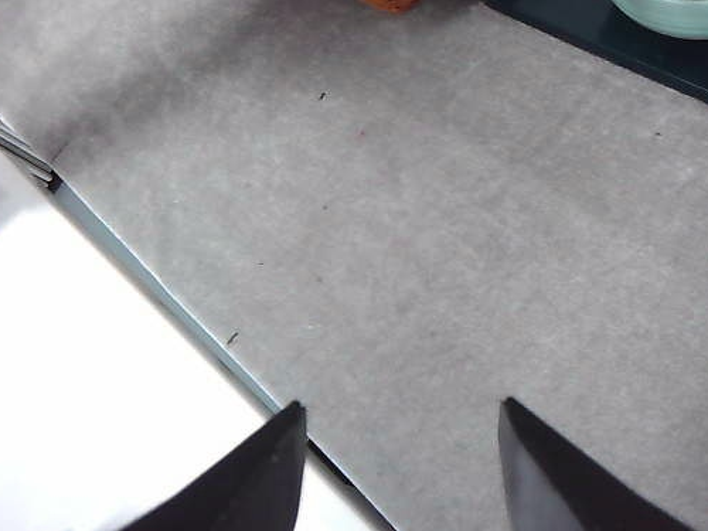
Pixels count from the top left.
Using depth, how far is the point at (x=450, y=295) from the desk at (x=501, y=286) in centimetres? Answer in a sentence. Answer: It comes to 2.6 cm.
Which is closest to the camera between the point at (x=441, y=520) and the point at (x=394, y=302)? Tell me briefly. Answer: The point at (x=441, y=520), by the look of it.
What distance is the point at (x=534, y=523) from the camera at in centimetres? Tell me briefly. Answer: Close to 9.6 cm.
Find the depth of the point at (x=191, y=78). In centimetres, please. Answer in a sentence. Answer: Its depth is about 45.6 cm.
